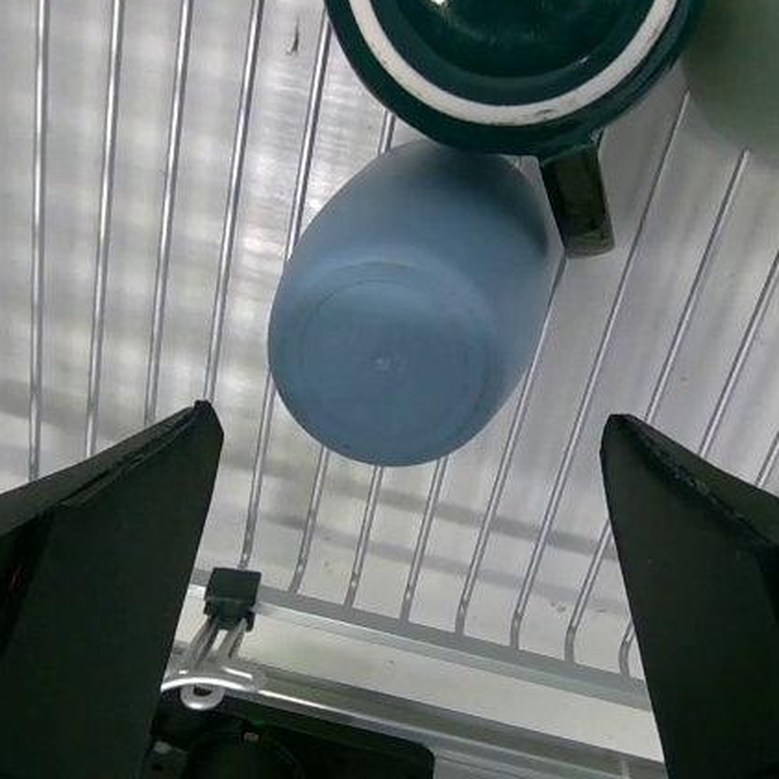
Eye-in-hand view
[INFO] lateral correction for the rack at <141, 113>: Left.
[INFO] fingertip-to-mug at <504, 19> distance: 3.4 in.
